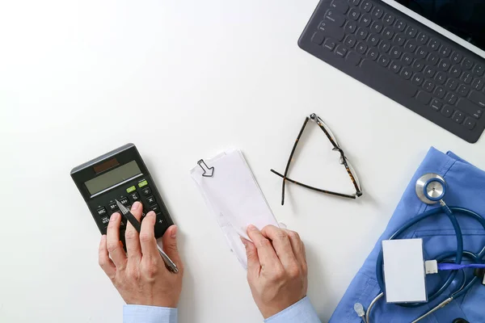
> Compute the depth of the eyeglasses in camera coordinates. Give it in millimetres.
Maybe 862mm.
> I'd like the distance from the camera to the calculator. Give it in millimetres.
845mm or so.
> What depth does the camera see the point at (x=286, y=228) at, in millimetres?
Roughly 869mm from the viewpoint.
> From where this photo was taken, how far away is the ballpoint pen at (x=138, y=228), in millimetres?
It's roughly 840mm from the lens.
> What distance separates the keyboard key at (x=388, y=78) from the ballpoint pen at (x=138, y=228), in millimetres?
Close to 431mm.
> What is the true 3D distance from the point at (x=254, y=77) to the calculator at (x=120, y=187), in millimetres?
~256mm
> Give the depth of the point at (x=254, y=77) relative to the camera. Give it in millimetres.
863mm from the camera.
